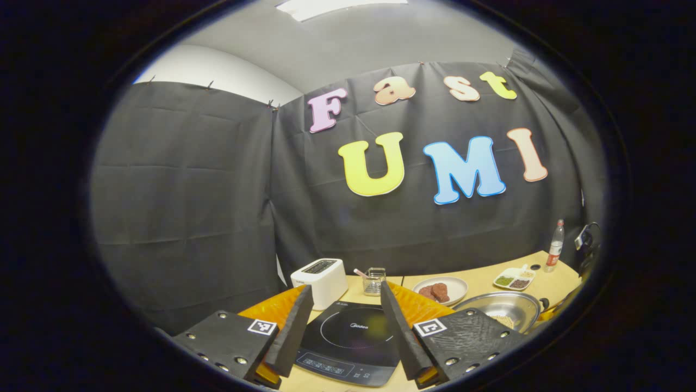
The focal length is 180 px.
viewer distance to the point at x=393, y=182 = 81.7 centimetres.
the point at x=247, y=293 z-depth = 73.0 centimetres.
shallower of the point at x=266, y=288 and the point at x=251, y=163 = The point at x=266, y=288.
distance from the point at x=251, y=163 to the point at x=352, y=83 = 94.6 centimetres.
